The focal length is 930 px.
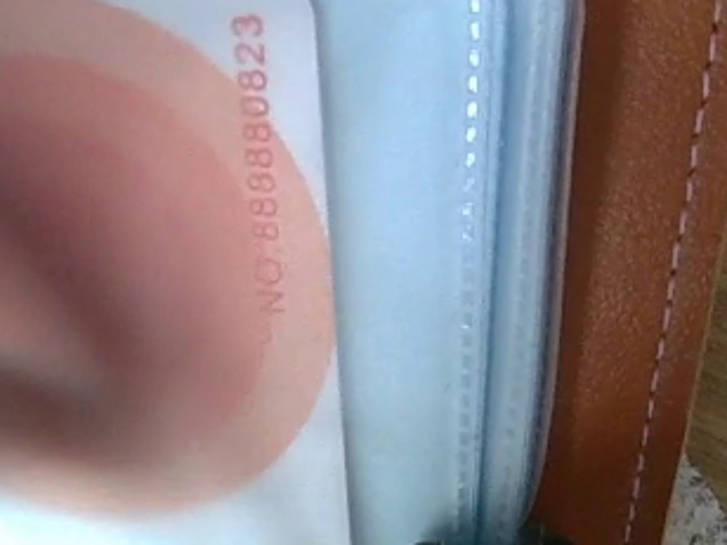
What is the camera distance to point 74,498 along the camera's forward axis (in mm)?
100

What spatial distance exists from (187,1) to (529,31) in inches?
1.16

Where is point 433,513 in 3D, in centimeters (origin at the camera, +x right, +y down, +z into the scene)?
(0.7, 2.4, 9.1)

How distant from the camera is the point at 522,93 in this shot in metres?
0.077

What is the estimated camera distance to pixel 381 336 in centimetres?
8.6

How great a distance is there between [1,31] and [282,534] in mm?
54

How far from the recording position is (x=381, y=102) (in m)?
0.080

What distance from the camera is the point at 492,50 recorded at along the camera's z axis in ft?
0.249

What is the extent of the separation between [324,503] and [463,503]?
0.014 meters

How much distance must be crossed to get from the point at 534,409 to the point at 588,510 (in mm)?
13

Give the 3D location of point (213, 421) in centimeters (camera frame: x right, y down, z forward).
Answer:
(-1.4, 1.5, 9.3)

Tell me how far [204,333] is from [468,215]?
0.028 meters

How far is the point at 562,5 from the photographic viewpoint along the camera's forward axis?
0.075 m

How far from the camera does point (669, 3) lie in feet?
0.250

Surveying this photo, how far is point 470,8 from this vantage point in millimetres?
76

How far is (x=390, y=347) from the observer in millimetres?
86

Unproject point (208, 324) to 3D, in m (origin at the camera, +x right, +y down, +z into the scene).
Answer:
(-0.014, 0.005, 0.090)

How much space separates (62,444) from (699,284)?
0.214 ft
